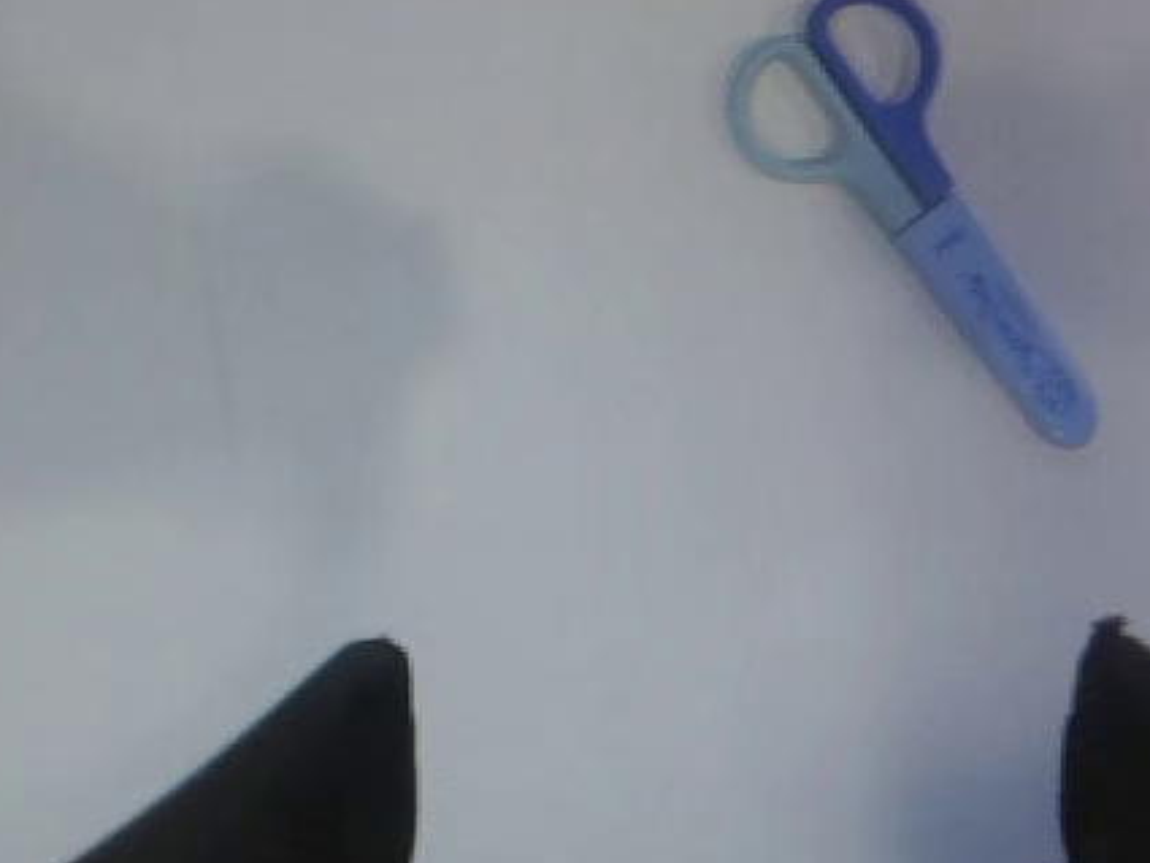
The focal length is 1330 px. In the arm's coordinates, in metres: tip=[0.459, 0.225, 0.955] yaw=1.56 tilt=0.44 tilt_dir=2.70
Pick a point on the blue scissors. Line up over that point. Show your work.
Blue scissors: pixel (883, 152)
Going straight down, the gripper lands at: (572, 541)
Gap right in the picture ≈ 0.070 m
Gap up in the picture ≈ 0.092 m
Picture right, in the arm's axes = (cos(yaw), sin(yaw)) = (cos(1.56), sin(1.56)) = (0.011, 1.000)
Picture up, in the arm's axes = (-sin(yaw), cos(yaw)) = (-1.000, 0.011)
Move = gap right × picture right + gap up × picture up = 0.070 × (0.011, 1.000) + 0.092 × (-1.000, 0.011) = (-0.091, 0.071) m
Goal = tip + move = (0.459, 0.225) + (-0.091, 0.071) = (0.368, 0.296) m
Distance to move = √((-0.091)² + 0.071²) = 0.115 m
Lined up to begin with (within 0.02 m)? 0.115 ≥ 0.02, so no
